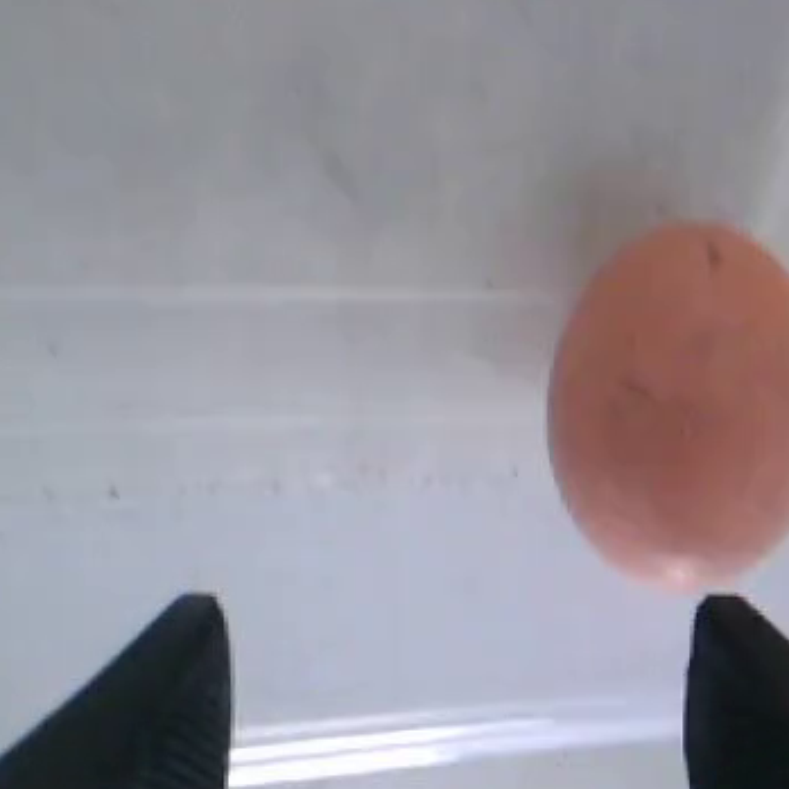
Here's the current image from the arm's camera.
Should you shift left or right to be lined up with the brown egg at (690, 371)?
right
